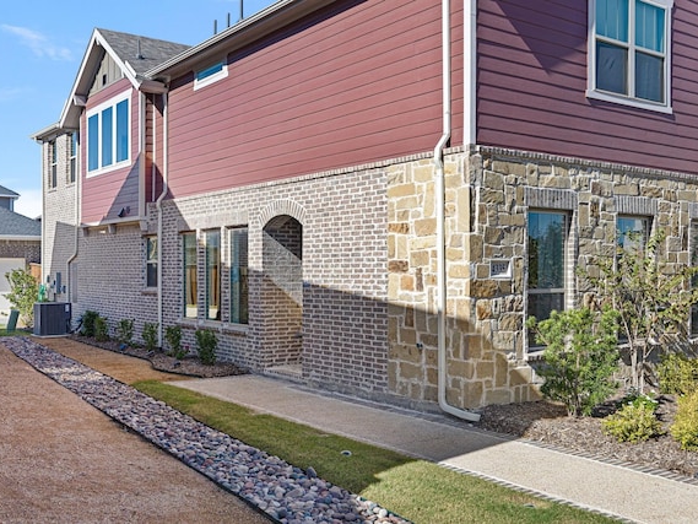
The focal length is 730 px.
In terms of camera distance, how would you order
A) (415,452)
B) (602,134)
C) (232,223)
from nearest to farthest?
(415,452) < (602,134) < (232,223)

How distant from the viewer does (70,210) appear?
20.9m

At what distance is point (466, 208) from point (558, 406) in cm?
276

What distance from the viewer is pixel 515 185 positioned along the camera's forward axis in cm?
918

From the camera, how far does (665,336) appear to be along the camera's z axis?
11227 millimetres

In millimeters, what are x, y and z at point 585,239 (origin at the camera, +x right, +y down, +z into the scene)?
(3227, -301, 10059)

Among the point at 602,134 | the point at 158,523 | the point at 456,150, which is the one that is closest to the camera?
the point at 158,523

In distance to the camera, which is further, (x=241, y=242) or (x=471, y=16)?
(x=241, y=242)

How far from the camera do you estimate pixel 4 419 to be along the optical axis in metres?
8.94

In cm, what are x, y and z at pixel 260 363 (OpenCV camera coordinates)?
(-150, 173, 1246)

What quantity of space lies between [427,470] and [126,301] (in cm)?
1218

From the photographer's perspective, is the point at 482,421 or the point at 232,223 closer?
the point at 482,421

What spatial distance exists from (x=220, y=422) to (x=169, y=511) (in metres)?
3.05

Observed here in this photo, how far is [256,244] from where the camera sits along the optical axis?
12521 mm

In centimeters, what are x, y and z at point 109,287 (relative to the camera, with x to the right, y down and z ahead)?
(-598, 64, 1823)

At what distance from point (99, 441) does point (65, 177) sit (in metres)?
15.4

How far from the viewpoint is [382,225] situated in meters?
9.99

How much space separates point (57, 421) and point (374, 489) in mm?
4666

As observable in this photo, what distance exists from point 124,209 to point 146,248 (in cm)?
110

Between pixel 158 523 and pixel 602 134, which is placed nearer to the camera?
pixel 158 523

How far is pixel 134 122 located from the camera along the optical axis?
16.1m

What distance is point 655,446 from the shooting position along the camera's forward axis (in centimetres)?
746

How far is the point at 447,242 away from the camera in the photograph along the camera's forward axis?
352 inches
